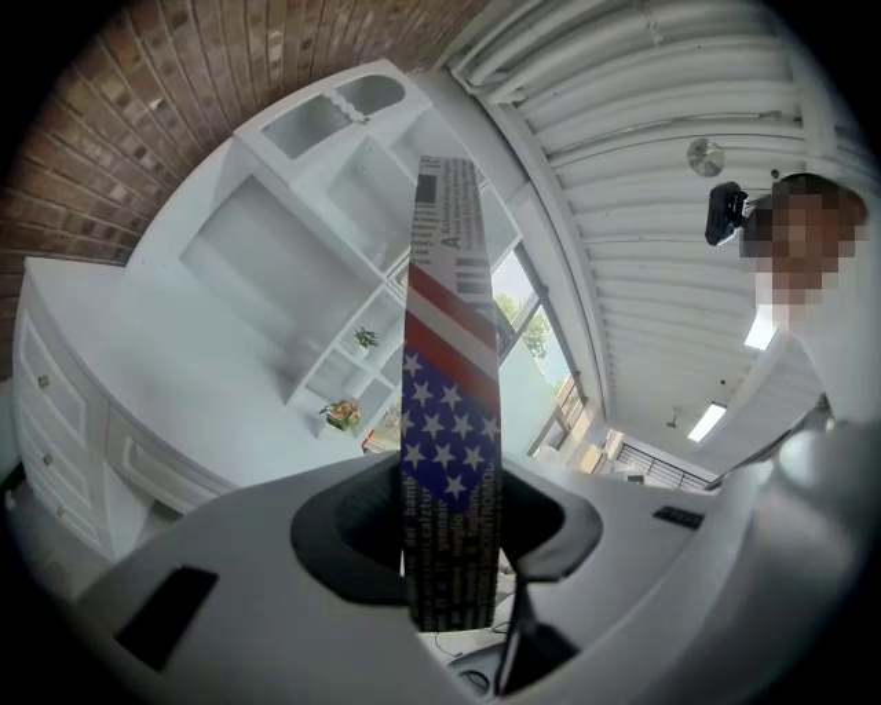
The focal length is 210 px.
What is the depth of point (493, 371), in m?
0.09
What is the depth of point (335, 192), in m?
0.66
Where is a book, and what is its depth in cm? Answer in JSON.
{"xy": [448, 412], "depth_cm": 8.6}
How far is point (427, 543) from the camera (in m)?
0.07
